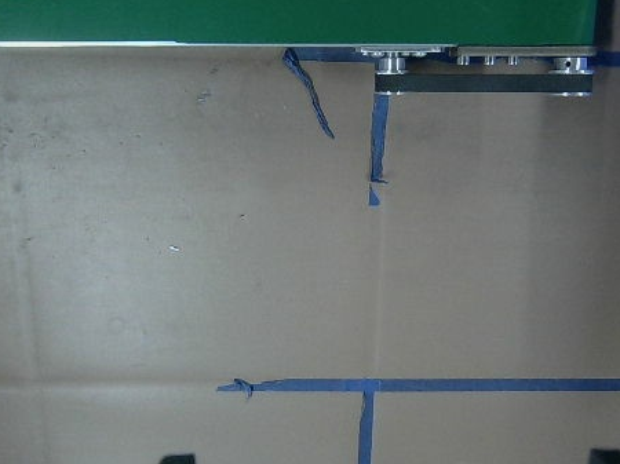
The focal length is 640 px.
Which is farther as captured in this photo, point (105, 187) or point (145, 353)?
point (145, 353)

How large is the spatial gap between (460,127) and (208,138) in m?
0.17

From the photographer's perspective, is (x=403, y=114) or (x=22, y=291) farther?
(x=22, y=291)

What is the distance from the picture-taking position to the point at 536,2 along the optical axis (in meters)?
0.35

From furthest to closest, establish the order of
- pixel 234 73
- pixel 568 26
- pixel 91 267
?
pixel 91 267
pixel 234 73
pixel 568 26

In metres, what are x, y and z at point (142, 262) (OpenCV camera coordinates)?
(-0.118, 0.021, 0.459)

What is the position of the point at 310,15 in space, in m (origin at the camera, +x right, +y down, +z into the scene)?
(0.000, -0.118, 0.350)

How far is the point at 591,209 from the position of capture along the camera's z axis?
0.45 m

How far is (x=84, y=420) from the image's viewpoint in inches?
19.24

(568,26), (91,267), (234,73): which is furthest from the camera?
(91,267)

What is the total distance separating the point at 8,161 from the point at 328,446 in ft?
1.01

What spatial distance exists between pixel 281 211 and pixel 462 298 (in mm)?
146

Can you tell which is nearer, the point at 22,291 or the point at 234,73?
the point at 234,73

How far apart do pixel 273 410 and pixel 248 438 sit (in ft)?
0.10

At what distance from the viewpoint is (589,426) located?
486 millimetres

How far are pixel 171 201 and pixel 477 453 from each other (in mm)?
301

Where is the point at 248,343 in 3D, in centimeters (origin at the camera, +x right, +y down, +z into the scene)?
(-4.5, 8.2, 47.2)

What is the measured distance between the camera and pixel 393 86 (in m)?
0.38

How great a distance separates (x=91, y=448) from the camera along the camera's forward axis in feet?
1.62

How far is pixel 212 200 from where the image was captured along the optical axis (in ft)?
1.47

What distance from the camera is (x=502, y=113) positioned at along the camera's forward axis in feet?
1.41

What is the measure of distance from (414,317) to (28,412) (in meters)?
0.30

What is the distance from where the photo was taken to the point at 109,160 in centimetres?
44.2
